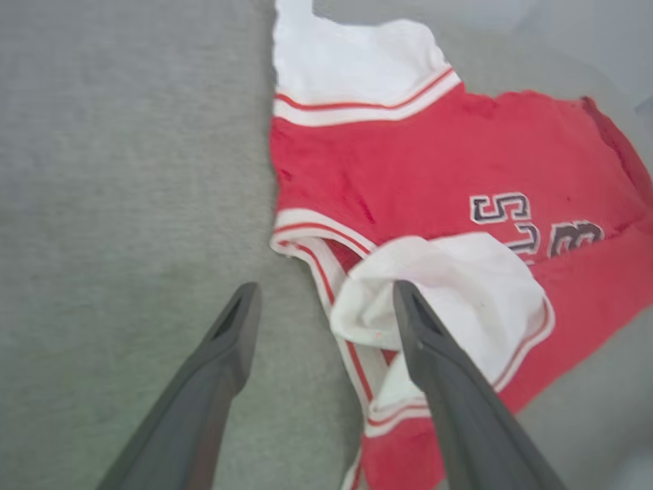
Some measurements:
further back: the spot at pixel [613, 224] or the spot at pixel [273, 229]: the spot at pixel [613, 224]
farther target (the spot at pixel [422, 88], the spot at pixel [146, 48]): the spot at pixel [422, 88]
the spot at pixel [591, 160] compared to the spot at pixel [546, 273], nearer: the spot at pixel [546, 273]
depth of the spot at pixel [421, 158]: 10 in
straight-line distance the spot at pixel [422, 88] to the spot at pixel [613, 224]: 10 in
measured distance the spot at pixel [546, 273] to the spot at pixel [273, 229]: 9 in
